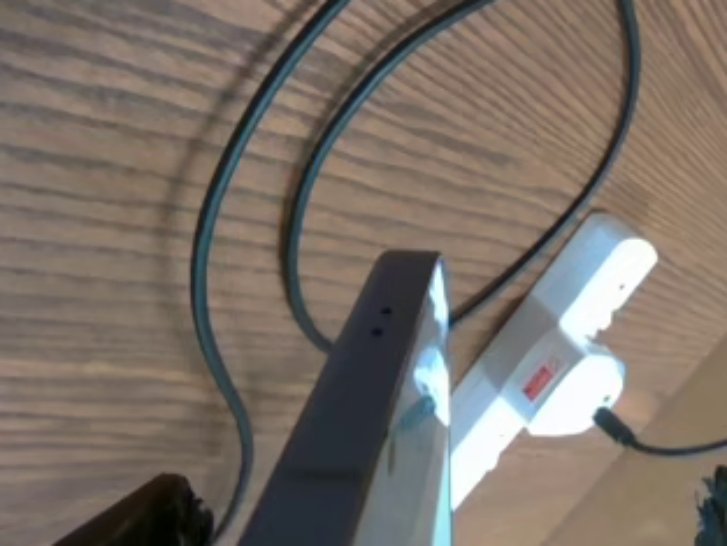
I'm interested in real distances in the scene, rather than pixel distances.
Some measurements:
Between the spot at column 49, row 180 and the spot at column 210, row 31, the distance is 5.4cm.
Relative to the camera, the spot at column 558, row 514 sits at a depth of 73.3cm.
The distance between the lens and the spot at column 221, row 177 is 21.0cm.
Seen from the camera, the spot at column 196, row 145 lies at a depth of 21.4cm.
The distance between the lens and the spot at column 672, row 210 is 42.7cm.
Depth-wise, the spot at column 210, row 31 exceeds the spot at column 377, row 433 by 12.8cm.
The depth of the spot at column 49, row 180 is 19.7cm.
